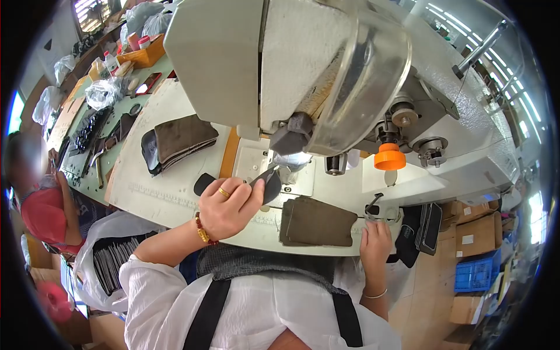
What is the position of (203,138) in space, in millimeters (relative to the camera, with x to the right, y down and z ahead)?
(-198, -79, 412)

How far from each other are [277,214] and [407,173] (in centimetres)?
31.5

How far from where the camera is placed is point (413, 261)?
0.421 meters

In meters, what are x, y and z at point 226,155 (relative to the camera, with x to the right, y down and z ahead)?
(-0.150, -0.038, 0.460)

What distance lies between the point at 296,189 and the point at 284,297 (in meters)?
0.268

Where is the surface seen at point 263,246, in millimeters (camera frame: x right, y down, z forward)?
(-46, 182, 400)

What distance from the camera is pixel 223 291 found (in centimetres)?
21.9

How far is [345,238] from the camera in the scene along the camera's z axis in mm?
425

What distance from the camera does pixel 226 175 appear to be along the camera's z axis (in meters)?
0.444

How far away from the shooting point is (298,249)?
0.405 meters

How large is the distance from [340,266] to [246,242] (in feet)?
2.593

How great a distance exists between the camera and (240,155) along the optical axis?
462 mm

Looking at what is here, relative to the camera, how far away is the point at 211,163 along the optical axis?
17.83 inches

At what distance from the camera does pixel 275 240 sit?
1.340ft

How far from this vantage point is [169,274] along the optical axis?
0.240 meters

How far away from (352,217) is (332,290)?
0.228 m
